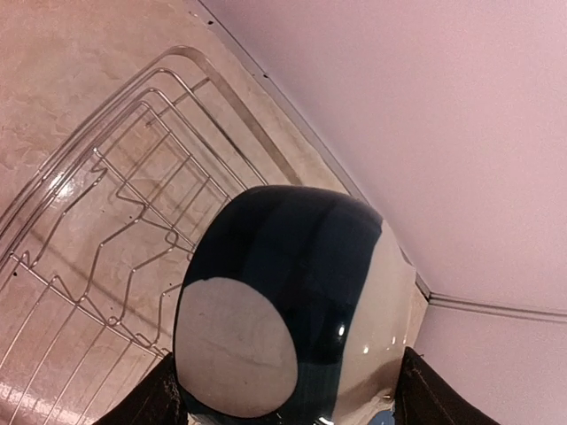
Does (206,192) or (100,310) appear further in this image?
(206,192)

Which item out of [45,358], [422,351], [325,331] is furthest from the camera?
[422,351]

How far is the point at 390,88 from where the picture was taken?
0.328 meters

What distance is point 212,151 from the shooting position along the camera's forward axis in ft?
1.048

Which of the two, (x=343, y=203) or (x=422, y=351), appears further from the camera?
(x=422, y=351)

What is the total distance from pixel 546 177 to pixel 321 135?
33.2 centimetres

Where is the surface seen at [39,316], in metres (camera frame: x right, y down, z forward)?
(-0.214, 0.090, 0.205)

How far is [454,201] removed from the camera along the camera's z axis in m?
0.448

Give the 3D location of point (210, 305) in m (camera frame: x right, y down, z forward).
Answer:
(-0.021, 0.026, 0.084)

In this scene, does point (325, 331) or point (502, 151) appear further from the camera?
point (502, 151)

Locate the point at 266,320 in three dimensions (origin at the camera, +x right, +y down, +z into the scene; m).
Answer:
(-0.005, 0.028, 0.078)

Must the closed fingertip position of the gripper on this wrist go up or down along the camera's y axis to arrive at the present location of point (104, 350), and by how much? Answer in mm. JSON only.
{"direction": "down", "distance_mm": 80}

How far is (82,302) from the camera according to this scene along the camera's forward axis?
234 mm

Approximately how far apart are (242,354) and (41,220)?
23.7cm

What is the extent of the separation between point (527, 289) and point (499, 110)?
20.68 inches

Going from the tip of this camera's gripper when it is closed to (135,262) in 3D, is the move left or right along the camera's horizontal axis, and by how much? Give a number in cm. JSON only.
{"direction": "left", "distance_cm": 14.2}

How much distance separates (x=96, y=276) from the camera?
0.803 feet

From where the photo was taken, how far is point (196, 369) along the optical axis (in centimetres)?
8.2

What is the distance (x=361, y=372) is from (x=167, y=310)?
0.865 feet

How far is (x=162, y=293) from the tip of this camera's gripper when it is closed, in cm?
23.4

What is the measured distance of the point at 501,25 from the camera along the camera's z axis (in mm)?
195

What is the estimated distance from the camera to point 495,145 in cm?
31.6

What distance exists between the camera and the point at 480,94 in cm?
27.1

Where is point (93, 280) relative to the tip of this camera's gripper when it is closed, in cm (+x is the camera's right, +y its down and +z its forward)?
(-17.4, 1.0, 14.9)

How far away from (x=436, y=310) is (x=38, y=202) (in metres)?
0.968

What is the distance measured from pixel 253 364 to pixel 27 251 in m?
0.243

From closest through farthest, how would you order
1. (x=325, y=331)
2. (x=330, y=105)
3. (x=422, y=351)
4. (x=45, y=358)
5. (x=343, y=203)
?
(x=325, y=331) < (x=343, y=203) < (x=45, y=358) < (x=330, y=105) < (x=422, y=351)
